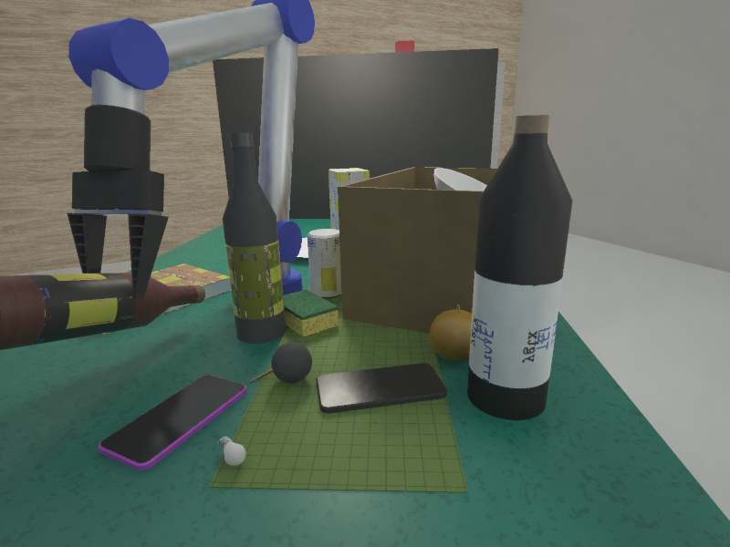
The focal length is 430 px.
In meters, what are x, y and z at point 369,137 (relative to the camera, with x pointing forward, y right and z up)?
(1.470, 0.014, 0.466)

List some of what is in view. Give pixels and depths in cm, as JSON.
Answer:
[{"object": "can", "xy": [325, 263], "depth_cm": 78.9}, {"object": "bulb", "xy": [232, 451], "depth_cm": 40.0}, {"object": "bottle", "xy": [518, 276], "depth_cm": 41.6}]

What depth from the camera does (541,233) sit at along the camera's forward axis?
401 millimetres

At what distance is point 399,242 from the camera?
2.105 feet

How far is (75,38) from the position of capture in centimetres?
53.0

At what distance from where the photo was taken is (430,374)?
539 millimetres

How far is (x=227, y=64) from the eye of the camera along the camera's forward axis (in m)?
1.44

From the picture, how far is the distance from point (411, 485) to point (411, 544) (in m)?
0.06

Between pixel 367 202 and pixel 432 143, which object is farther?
pixel 432 143

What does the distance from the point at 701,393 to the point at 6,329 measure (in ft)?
6.56

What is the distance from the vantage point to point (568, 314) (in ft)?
7.43

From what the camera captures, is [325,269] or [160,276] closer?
[325,269]

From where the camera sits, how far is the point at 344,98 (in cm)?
143.9

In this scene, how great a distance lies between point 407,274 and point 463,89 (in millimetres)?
986

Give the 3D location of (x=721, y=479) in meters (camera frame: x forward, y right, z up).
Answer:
(1.192, 0.987, -0.573)

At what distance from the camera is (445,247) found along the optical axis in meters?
0.61

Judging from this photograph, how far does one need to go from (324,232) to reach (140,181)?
0.35 meters

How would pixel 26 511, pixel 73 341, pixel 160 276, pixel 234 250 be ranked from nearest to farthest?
pixel 26 511 → pixel 234 250 → pixel 73 341 → pixel 160 276
